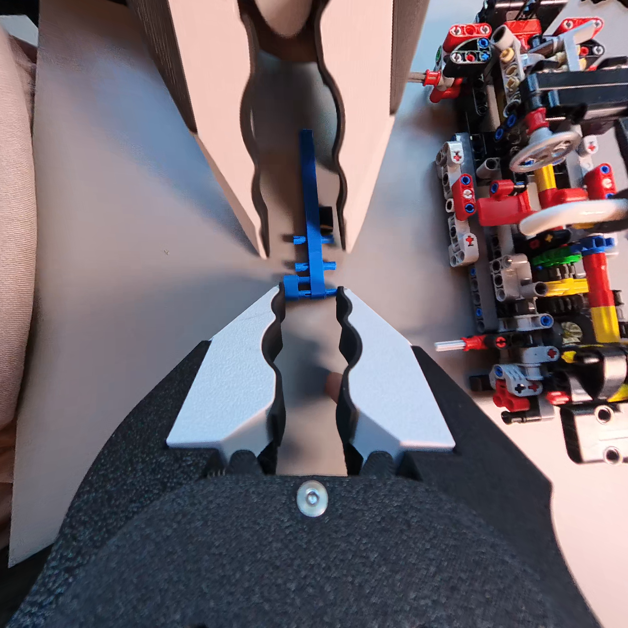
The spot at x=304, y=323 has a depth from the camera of 0.15 m.
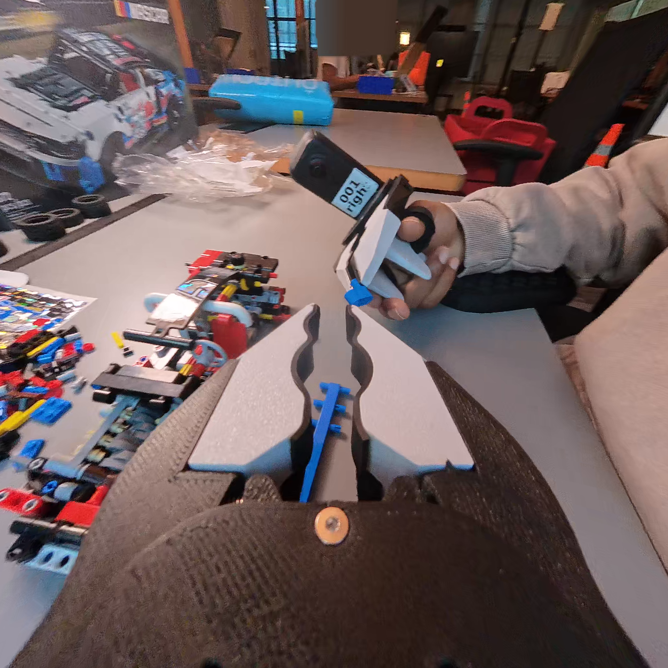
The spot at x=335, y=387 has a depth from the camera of 0.21 m.
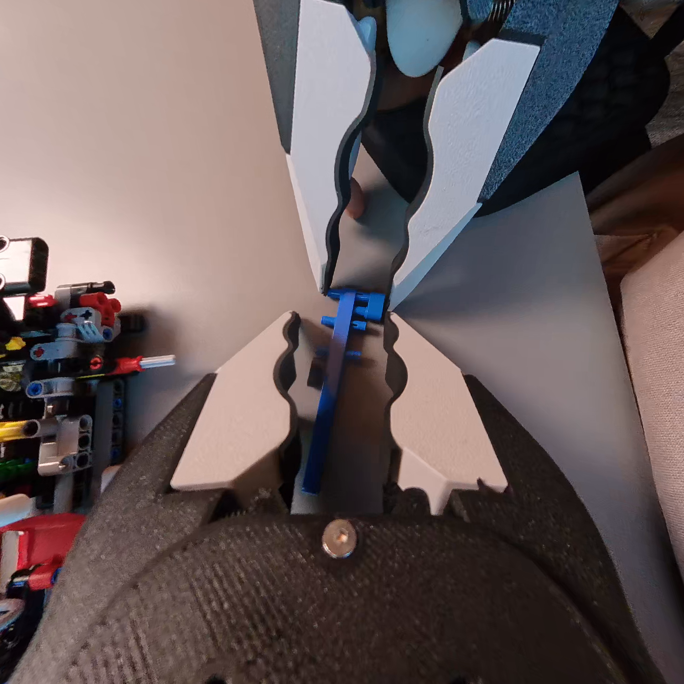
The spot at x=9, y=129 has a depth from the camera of 0.18 m.
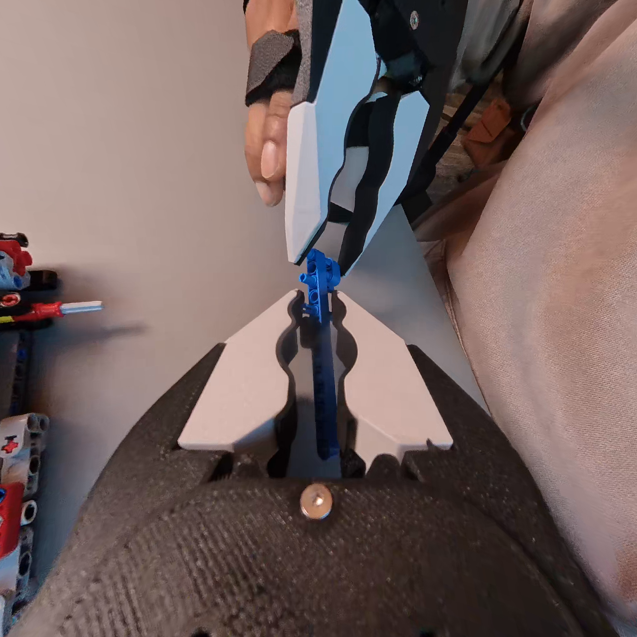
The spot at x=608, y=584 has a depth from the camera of 0.14 m.
